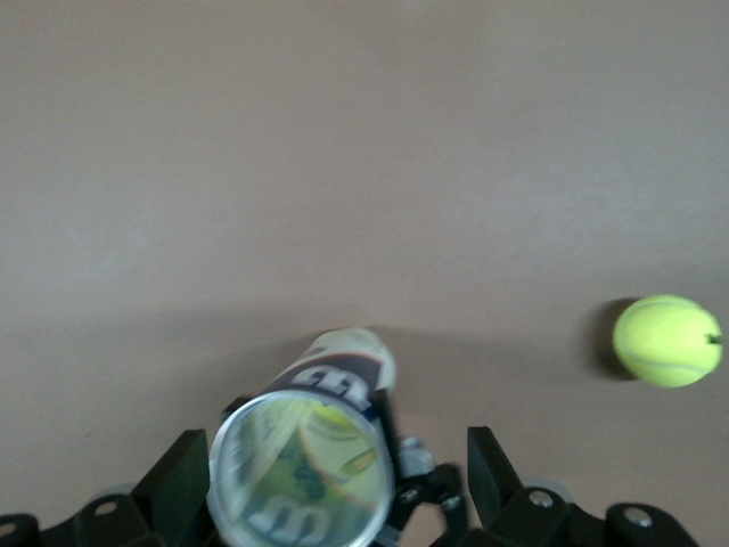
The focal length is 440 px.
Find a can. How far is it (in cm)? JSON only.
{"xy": [302, 475], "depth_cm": 20.4}
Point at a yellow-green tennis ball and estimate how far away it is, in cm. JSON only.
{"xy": [666, 339], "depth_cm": 31.2}
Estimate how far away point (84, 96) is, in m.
0.39
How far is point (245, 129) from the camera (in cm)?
38.5
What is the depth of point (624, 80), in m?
0.36
